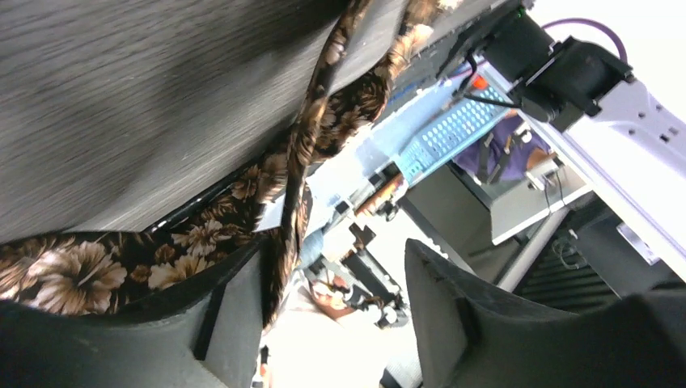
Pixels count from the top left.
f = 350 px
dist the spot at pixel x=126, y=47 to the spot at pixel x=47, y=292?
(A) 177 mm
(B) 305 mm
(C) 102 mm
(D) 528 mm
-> C
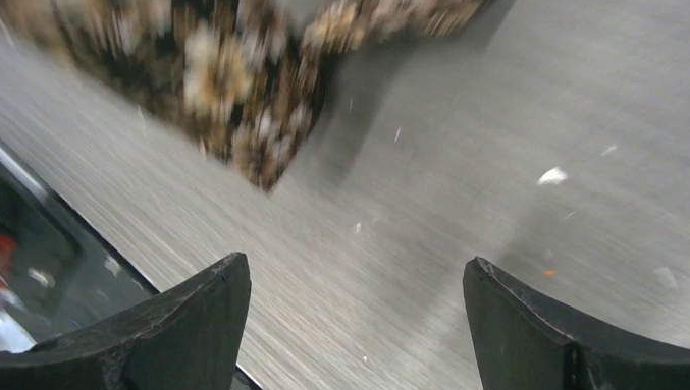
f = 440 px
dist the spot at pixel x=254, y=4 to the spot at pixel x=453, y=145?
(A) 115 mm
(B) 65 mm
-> A
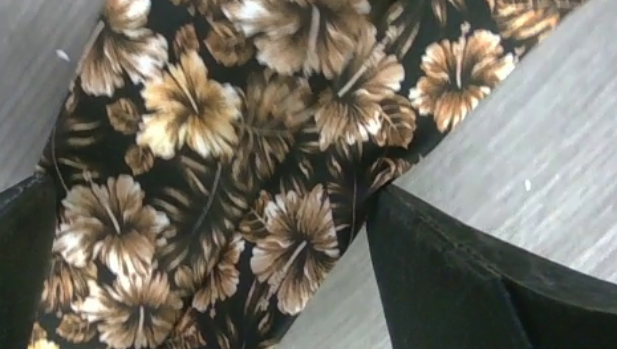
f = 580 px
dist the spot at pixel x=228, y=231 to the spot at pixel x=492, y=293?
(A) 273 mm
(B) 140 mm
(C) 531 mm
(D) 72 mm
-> D
